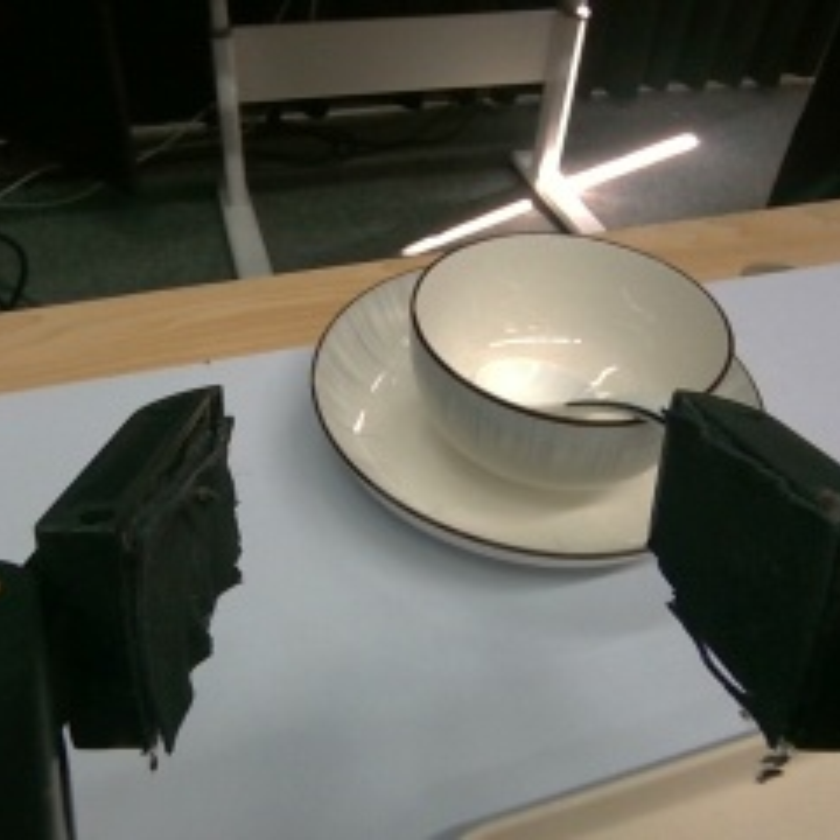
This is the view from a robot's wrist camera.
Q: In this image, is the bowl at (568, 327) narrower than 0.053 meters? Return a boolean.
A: false
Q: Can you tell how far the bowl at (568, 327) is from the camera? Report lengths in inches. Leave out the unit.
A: 12.6
